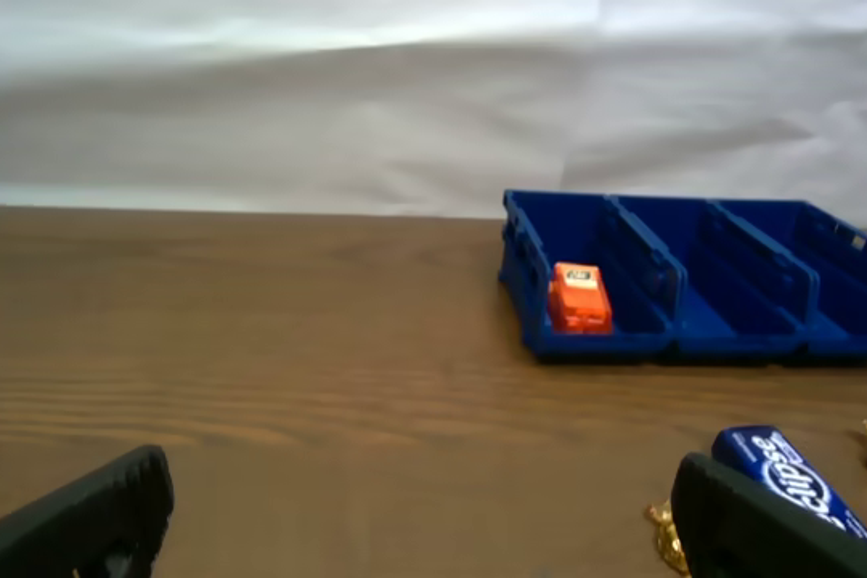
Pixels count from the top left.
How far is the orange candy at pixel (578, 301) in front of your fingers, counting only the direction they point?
28 centimeters
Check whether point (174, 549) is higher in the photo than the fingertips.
No
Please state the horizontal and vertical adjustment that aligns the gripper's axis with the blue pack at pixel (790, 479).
20 centimeters right, 14 centimeters down
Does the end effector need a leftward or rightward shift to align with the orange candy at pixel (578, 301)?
Right
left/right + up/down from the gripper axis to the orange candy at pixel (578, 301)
11 centimeters right, 11 centimeters down
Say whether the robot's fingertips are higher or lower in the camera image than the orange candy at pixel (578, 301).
Lower
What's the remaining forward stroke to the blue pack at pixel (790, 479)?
15 centimeters
